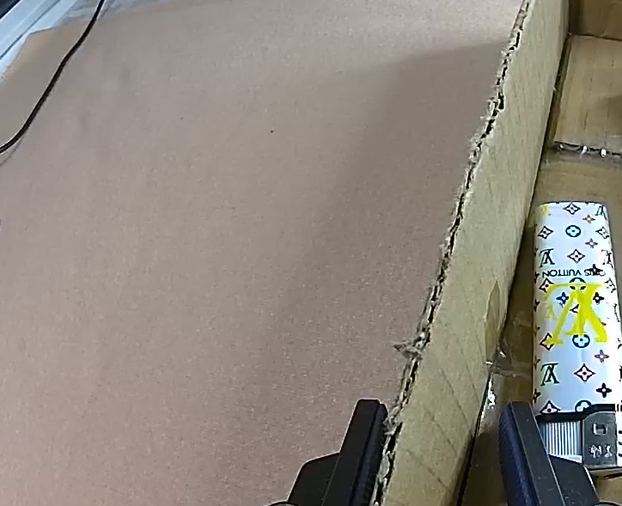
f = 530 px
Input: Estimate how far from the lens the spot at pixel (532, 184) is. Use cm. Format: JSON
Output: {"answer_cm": 15.5}
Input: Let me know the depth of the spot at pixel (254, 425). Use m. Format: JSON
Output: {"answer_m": 0.148}
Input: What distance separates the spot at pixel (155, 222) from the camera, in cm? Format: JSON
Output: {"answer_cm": 20.9}
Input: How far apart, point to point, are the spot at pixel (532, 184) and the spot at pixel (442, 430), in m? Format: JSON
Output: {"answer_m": 0.095}
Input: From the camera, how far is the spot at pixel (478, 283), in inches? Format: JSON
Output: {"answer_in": 4.2}
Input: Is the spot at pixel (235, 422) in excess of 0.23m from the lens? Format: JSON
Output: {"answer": false}
